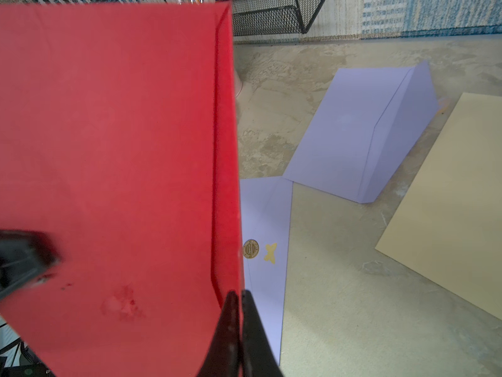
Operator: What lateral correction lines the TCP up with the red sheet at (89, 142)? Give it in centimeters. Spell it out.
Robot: six centimetres to the left
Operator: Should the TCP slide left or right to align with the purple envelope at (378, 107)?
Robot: right
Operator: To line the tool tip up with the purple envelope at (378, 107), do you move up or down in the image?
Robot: up
